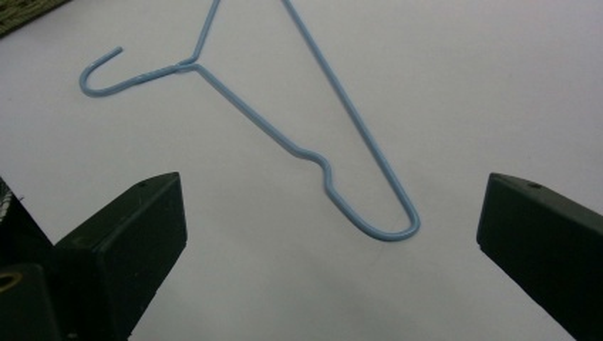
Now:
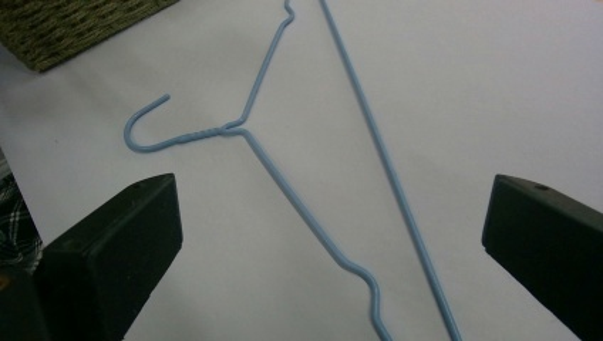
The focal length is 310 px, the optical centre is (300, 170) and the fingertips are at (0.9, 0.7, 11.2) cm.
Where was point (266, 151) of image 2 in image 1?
[219, 79]
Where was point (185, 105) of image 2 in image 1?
[138, 54]
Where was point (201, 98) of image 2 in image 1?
[153, 46]
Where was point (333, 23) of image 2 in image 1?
out of view
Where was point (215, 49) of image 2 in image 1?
[162, 6]
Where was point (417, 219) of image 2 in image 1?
[359, 111]
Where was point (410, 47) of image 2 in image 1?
out of view
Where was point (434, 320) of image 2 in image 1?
[381, 183]
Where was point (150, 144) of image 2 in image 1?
[106, 86]
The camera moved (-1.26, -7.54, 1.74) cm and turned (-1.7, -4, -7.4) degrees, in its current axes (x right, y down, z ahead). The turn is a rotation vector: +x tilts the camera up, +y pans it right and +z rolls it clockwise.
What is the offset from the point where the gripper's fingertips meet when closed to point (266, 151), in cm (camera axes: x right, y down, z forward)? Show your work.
Match in image 1: (219, 79)
Lens distortion: small
With the camera's turn undone = (219, 79) rotated by (1.7, 4, 7.4) degrees = (254, 62)
Parallax in y = 62 − 151 = -89 px
Pixels from centre = 62 − 170 = -108 px
Depth = (focal length × move down − pixels from centre × move ahead) ÷ parallax = (310 × (-7.54) − (-108) × 1.74) ÷ (-89) = (-2337.4 − (-187.92)) ÷ (-89) = -2149.48 ÷ (-89) = 24.2 cm
Right of the camera = (x − centre x) × depth ÷ focal length = (266 − 300) × 24.2 ÷ 310 = -2.7 cm
Down from the camera = (y − centre y) × depth ÷ focal length = (151 − 170) × 24.2 ÷ 310 = -1.5 cm
From the fingertips = (right, down, depth) − fingertips = (-2.7, -1.5, 24.2) − (0.9, 0.7, 11.2) = (-3.6, -2.2, 13.0) cm
Between the fingers? no
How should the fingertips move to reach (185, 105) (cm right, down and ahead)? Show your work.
Match in image 1: (138, 54)
Lens distortion: small
With the camera's turn undone = (138, 54) rotated by (1.7, 4, 7.4) degrees = (179, 29)
Parallax in y = 29 − 105 = -76 px
Pixels from centre = 29 − 170 = -141 px
Depth = (focal length × move down − pixels from centre × move ahead) ÷ parallax = (310 × (-7.54) − (-141) × 1.74) ÷ (-76) = (-2337.4 − (-245.34)) ÷ (-76) = -2092.06 ÷ (-76) = 27.5 cm
Right of the camera = (x − centre x) × depth ÷ focal length = (185 − 300) × 27.5 ÷ 310 = -10.2 cm
Down from the camera = (y − centre y) × depth ÷ focal length = (105 − 170) × 27.5 ÷ 310 = -5.8 cm
From the fingertips = (right, down, depth) − fingertips = (-10.2, -5.8, 27.5) − (0.9, 0.7, 11.2) = (-11.1, -6.5, 16.3) cm
Between the fingers? no
